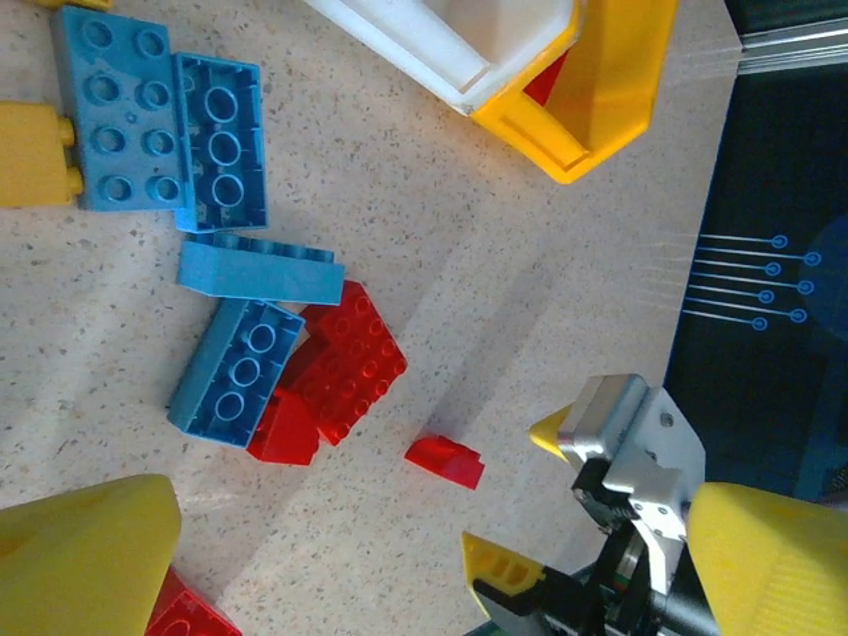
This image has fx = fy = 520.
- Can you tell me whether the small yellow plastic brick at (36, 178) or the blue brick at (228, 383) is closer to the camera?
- The small yellow plastic brick.
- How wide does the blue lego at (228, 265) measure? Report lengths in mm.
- 25 millimetres.
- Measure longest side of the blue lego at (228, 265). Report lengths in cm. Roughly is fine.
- 7 centimetres.
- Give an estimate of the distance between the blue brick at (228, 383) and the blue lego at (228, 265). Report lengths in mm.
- 55 millimetres.
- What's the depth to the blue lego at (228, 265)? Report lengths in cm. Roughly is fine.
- 20 centimetres.
